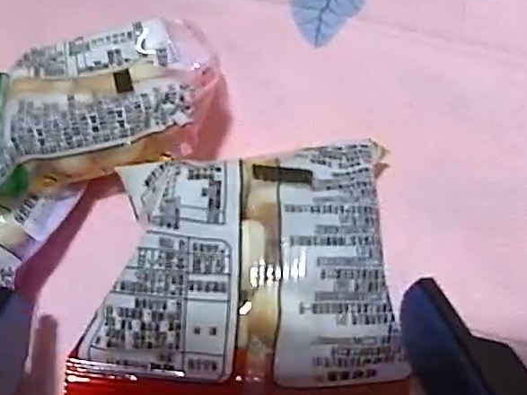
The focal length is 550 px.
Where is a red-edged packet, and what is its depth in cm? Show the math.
Pixel: (250, 306)
Edge pixels: (98, 310), (385, 280)
Span in the image = √((385 - 98)² + (310 - 280)²) = 289 px
True span ≈ 5.8 cm
Depth = focal length · true span / span in the image = 550 · 5.8 / 289 = 11.0 cm
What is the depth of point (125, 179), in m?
0.136
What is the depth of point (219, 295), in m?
0.104
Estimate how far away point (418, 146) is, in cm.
14.7
